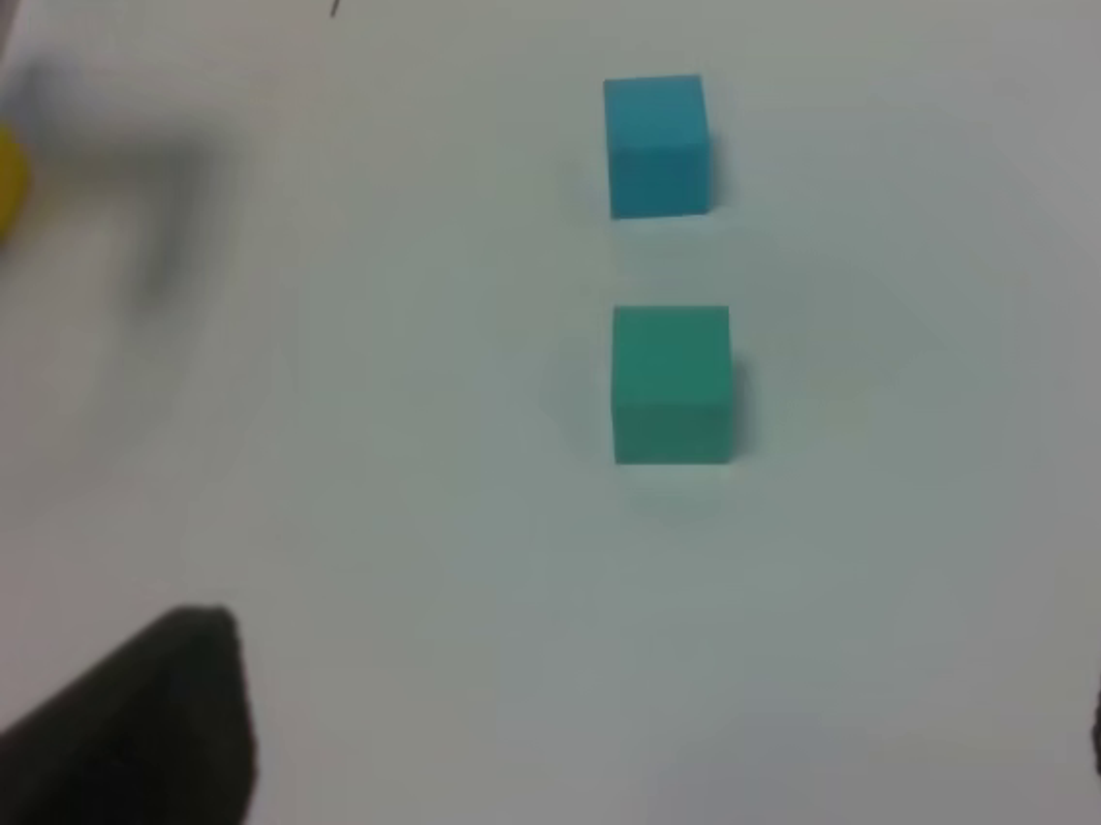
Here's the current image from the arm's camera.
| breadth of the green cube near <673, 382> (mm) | 40 |
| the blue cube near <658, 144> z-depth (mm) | 456 |
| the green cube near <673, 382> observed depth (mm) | 390 |
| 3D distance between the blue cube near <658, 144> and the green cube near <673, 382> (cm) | 11.2 |
